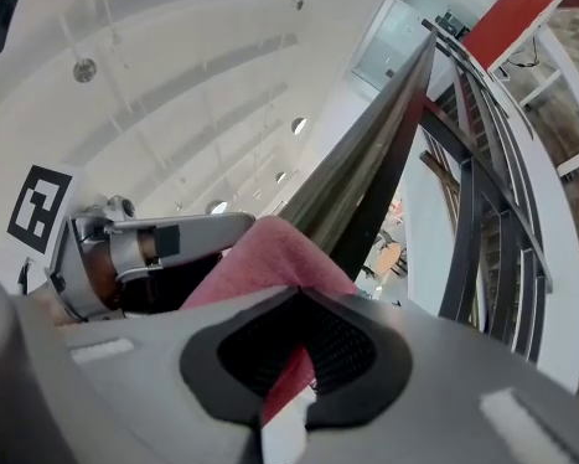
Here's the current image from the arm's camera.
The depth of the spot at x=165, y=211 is 11.9 feet.
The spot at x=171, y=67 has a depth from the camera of 5.4 feet.
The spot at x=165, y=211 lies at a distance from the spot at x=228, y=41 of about 11.3 feet.
